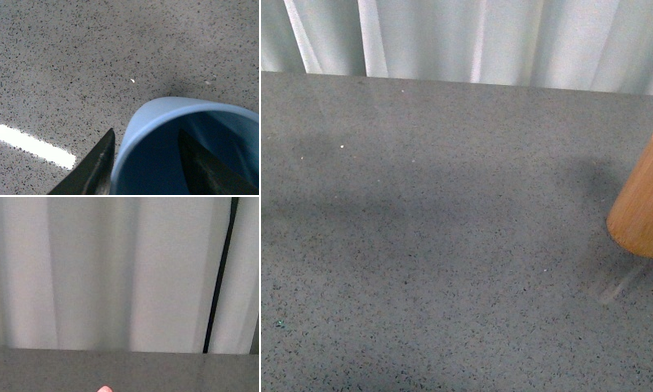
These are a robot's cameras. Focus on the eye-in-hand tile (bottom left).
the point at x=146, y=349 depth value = 26.3 inches
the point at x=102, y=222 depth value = 22.9 inches
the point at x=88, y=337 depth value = 25.6 inches
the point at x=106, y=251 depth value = 23.7 inches
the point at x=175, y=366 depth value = 24.8 inches
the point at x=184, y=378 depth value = 23.6 inches
